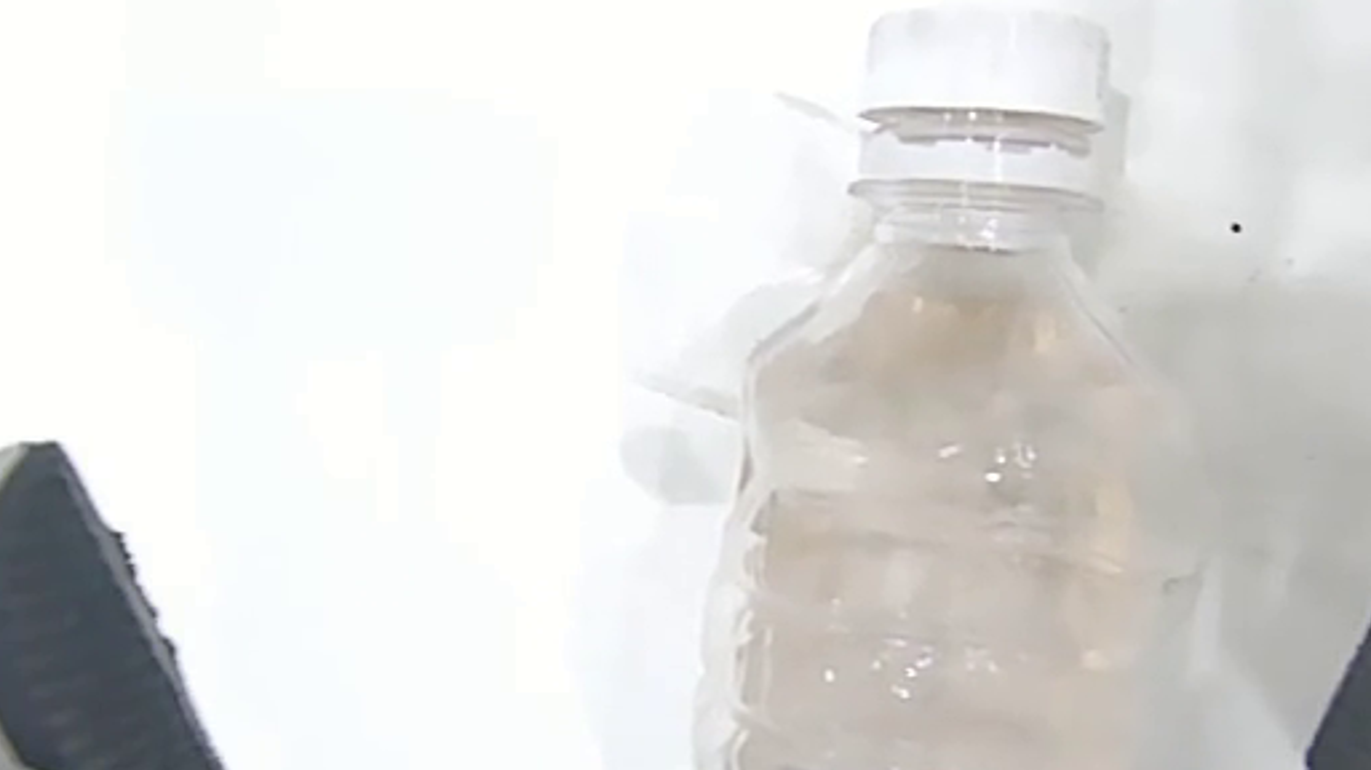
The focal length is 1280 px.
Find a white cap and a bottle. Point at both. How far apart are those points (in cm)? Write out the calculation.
White cap: at (990, 62), depth ≈ 14.9 cm
Bottle: at (955, 562), depth ≈ 15.2 cm
Difference in the image plane ≈ 5.9 cm
Depth difference = 15.2 - 14.9 = 0.3 cm
Total distance = sqrt(difference in the image plane^2 + depth difference^2) = sqrt(5.9^2 + 0.3^2) = 5.9 cm
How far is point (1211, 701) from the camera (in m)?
0.20
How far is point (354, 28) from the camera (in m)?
0.20
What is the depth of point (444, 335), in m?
0.21
